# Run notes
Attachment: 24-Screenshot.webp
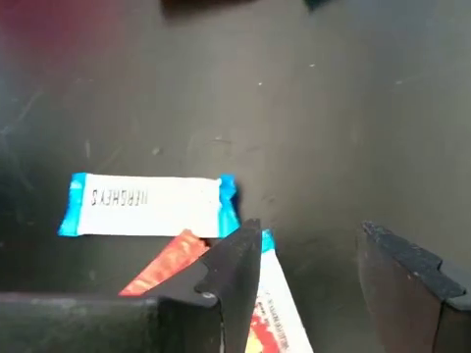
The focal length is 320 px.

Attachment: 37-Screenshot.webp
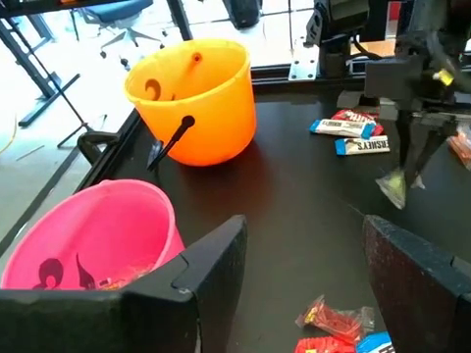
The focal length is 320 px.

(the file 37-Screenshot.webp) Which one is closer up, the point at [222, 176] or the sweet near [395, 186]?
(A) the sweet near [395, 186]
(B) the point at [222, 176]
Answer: A
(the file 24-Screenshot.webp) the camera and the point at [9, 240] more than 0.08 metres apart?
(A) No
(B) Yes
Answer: B
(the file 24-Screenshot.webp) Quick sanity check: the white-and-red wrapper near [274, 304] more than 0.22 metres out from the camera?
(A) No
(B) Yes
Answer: A
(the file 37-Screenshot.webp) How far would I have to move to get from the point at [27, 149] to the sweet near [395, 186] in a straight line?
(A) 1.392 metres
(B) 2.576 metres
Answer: B
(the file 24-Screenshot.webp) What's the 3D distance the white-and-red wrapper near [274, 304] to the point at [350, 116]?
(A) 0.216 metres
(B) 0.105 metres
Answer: B
